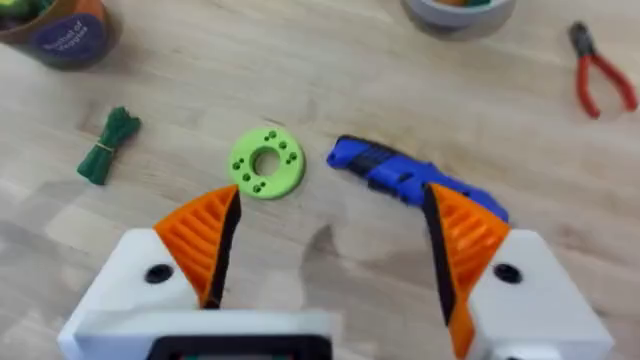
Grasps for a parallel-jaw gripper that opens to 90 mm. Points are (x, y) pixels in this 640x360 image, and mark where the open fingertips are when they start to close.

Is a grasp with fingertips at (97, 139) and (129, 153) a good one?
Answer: Yes

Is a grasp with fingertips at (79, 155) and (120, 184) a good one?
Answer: Yes

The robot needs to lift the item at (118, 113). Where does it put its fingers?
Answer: [[98, 130], [137, 149]]

